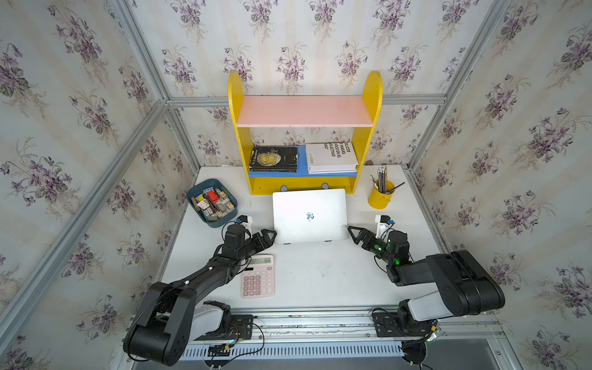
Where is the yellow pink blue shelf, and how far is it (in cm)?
(248, 112), 85.2 cm
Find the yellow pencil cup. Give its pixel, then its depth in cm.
(378, 200), 100.1 cm
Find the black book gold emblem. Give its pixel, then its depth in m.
(263, 158), 1.042 m
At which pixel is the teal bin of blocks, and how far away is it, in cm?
(212, 200), 104.4 cm
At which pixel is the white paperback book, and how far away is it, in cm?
(320, 158), 101.1 cm
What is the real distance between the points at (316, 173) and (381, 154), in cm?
46.3
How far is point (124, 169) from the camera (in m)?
0.699
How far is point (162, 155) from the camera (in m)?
0.969
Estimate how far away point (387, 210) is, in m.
1.060
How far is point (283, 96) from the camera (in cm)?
98.0
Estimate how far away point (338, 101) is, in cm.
96.2
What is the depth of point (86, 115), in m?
0.618
